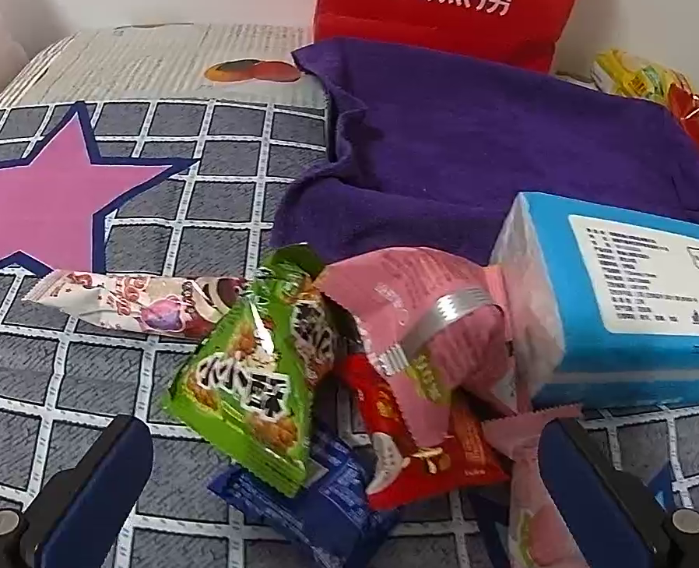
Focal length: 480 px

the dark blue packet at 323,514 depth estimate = 145 mm
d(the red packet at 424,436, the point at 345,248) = 106 mm
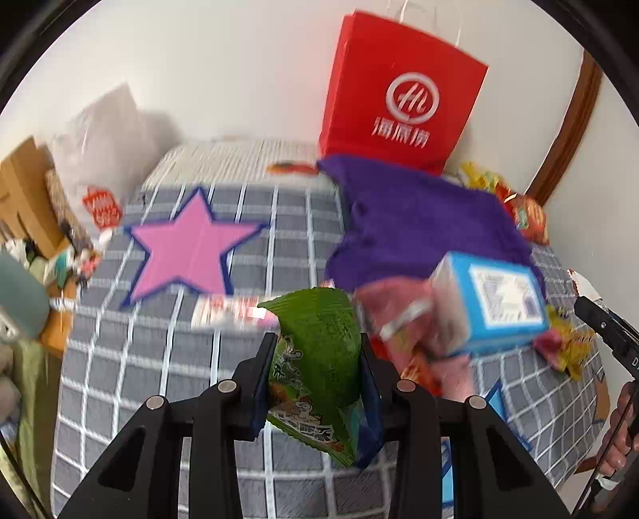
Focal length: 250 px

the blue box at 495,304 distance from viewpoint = 183 mm
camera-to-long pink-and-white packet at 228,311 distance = 188 mm
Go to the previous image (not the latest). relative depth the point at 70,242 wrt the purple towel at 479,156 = -92 mm
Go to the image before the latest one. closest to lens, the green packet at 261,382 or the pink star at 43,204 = the green packet
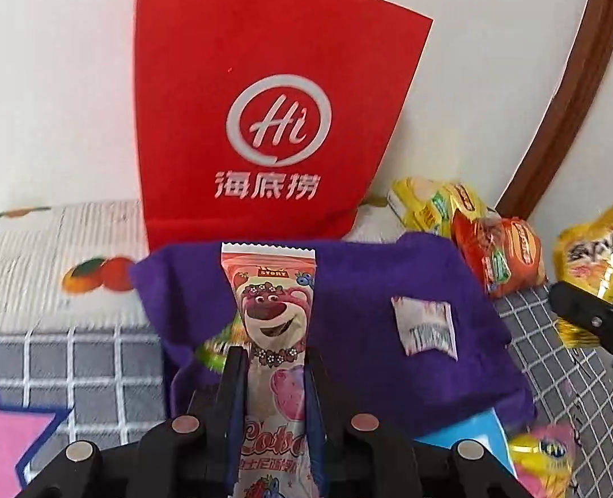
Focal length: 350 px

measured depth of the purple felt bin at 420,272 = 385 mm
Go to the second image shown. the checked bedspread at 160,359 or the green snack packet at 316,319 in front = the green snack packet
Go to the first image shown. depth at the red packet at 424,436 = 161 mm
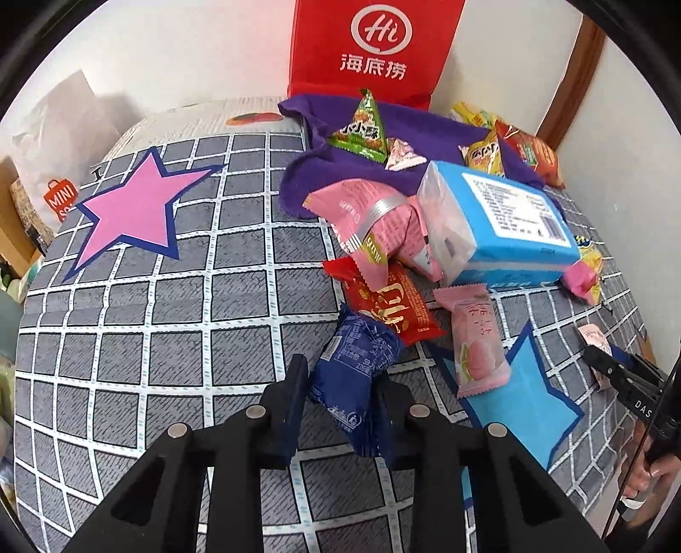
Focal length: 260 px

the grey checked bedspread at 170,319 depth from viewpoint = 139 mm
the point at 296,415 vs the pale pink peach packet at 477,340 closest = the point at 296,415
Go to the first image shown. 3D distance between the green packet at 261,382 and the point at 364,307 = 47 mm
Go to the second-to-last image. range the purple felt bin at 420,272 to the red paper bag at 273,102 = 249 mm
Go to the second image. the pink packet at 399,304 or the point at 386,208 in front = the pink packet at 399,304
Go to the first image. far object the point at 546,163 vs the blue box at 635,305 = the point at 546,163
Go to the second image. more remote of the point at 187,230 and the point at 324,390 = the point at 187,230
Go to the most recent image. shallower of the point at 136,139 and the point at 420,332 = the point at 420,332
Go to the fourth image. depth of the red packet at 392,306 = 144 mm
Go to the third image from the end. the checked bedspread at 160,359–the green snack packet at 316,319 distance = 153 mm
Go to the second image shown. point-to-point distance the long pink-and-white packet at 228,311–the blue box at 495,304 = 239 mm
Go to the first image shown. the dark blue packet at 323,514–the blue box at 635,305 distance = 147 mm
